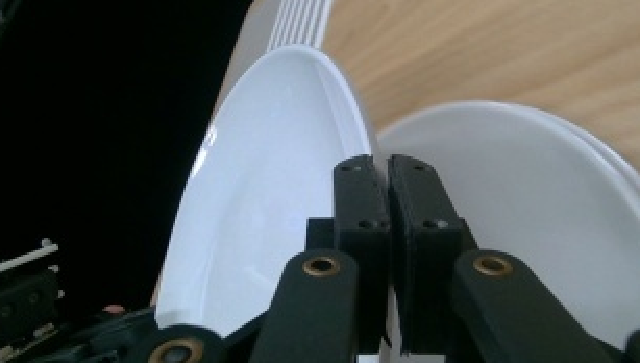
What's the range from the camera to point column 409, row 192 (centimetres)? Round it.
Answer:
around 9 centimetres
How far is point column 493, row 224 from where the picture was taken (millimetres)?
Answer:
around 159 millimetres
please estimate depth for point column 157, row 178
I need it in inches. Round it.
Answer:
around 49 inches
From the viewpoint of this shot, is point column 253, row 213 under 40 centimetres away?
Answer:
yes
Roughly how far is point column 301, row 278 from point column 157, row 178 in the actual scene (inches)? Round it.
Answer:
around 49 inches
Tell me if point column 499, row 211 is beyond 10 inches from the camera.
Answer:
no
